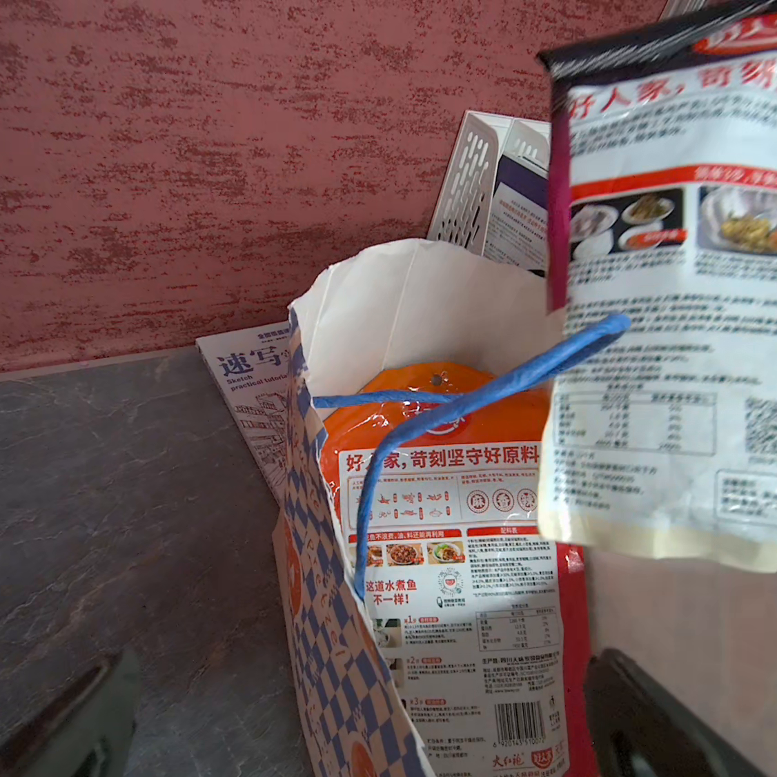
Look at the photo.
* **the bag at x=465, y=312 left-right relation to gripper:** right
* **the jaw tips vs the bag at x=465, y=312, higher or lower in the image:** lower
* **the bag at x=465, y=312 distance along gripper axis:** 25.8 centimeters
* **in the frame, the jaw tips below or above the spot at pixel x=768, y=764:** above
